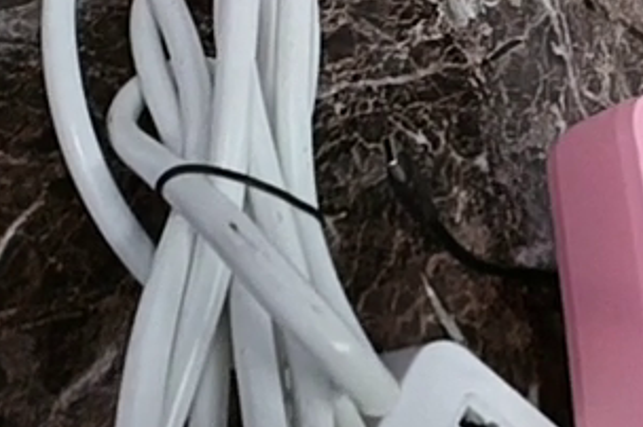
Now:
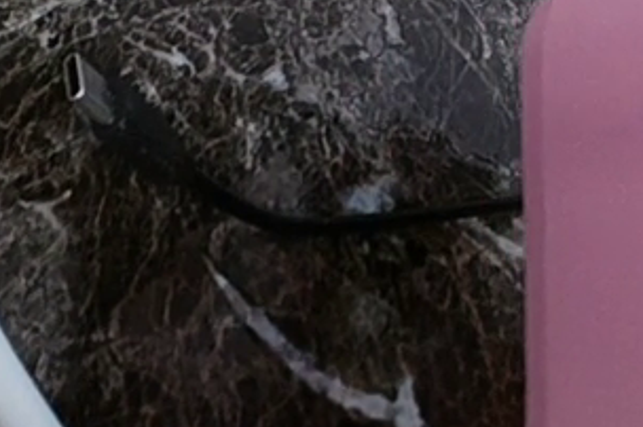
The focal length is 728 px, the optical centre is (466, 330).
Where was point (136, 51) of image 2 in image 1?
[395, 128]
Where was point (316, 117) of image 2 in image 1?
[505, 195]
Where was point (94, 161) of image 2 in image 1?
[362, 197]
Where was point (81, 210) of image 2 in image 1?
[350, 226]
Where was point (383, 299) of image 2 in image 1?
[530, 327]
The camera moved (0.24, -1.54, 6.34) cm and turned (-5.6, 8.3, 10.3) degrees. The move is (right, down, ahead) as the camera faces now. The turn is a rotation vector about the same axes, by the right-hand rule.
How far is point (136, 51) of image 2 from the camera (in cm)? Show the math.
Same point in image 1: (395, 128)
Lens distortion: too large to triangulate
Depth by eye ≈ 11.3 cm
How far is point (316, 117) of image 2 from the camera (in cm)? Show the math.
Same point in image 1: (505, 195)
Lens distortion: too large to triangulate
Depth by eye ≈ 13.8 cm
